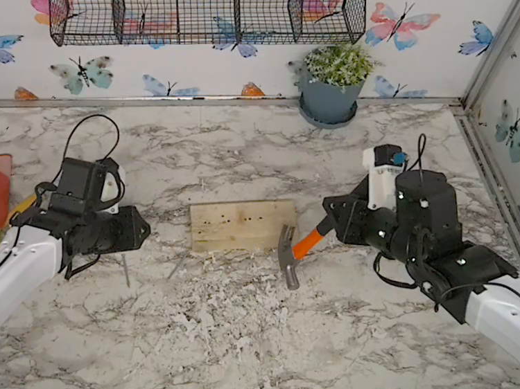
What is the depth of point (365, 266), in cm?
97.0
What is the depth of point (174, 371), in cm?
85.0
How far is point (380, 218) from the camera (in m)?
0.706
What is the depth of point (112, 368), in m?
0.855
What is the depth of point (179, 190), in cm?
107.4
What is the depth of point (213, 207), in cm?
100.2
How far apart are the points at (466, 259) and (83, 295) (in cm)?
62.6
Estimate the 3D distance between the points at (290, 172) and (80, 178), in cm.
54.4
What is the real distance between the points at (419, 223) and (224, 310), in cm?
41.0
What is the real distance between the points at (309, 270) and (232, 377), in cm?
24.1
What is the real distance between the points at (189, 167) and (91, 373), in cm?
45.1
